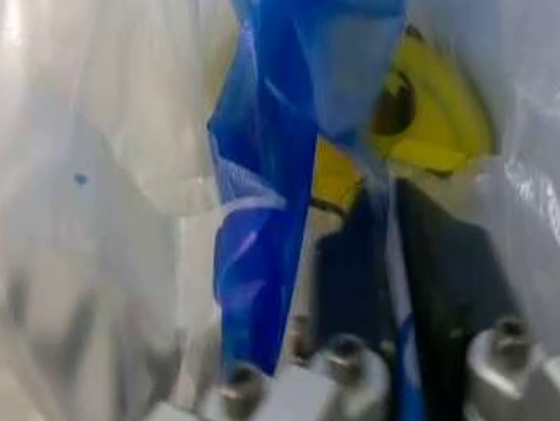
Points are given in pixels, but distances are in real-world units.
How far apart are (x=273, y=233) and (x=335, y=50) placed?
0.127ft

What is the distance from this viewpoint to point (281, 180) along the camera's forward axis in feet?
0.428

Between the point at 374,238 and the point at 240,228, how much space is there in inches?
1.35

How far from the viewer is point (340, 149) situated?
0.447 ft

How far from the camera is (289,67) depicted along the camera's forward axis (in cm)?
13.0

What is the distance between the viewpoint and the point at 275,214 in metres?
0.131

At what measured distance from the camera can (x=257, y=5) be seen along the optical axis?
12.7cm

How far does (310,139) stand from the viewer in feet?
0.430

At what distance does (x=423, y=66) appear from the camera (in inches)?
5.99

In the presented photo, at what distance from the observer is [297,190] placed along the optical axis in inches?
5.15

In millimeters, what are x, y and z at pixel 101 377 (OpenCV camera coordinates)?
(-83, 59, 252)

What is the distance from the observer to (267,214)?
0.430ft

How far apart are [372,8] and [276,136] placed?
0.117 feet

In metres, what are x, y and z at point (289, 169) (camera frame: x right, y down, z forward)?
(0.003, -0.008, 0.130)

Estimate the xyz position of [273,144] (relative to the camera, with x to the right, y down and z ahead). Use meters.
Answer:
(-0.001, -0.012, 0.130)
